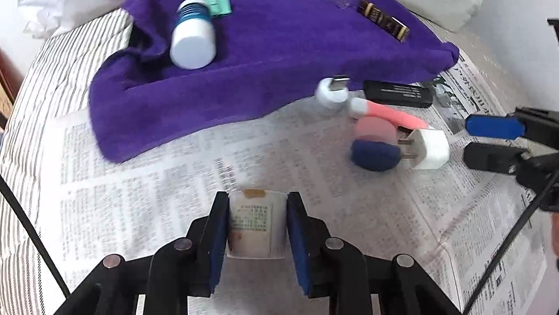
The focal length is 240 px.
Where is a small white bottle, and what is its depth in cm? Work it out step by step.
Pixel: (255, 228)
Edges: (229, 223), (286, 224)
Apparent size = sqrt((286 - 229)**2 + (224 - 223)**2) = 57 px
True size ~ 2.5 cm
Depth = focal length * true size / apparent size = 240 * 2.5 / 57 = 10.5 cm
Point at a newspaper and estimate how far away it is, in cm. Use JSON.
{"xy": [114, 210], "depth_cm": 13.0}
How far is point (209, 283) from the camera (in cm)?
6.5
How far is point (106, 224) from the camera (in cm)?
12.4
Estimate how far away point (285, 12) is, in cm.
25.2
